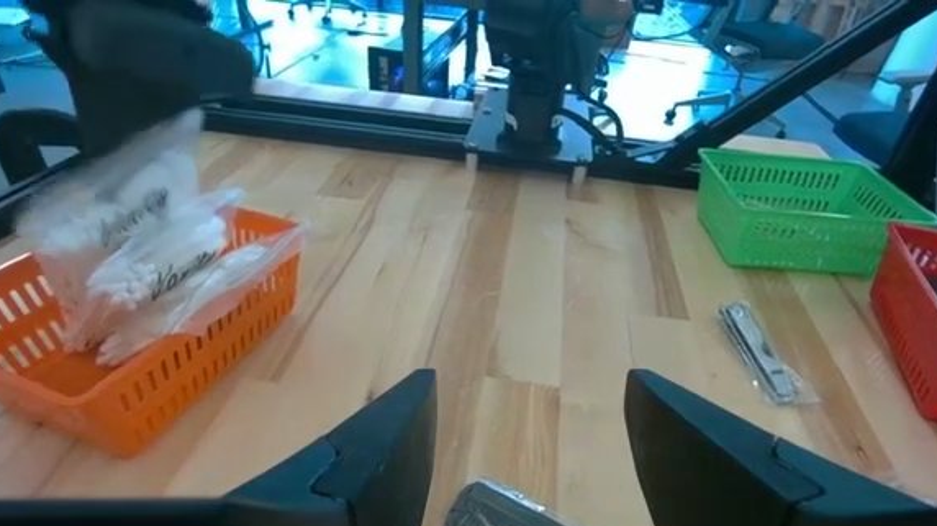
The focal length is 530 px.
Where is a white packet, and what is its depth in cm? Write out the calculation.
Pixel: (213, 292)
Edges: (105, 364), (309, 230)
Span in the image = sqrt((309 - 105)^2 + (364 - 230)^2) = 244 px
True span ≈ 13.0 cm
Distance from the camera = focal length * true span / span in the image = 530 * 13.0 / 244 = 28.2 cm
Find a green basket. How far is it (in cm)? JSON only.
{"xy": [810, 199], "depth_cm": 48.6}
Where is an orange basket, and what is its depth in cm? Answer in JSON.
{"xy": [104, 403], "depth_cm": 22.4}
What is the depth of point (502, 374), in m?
0.314
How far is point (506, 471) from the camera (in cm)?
26.2
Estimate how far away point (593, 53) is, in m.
0.484
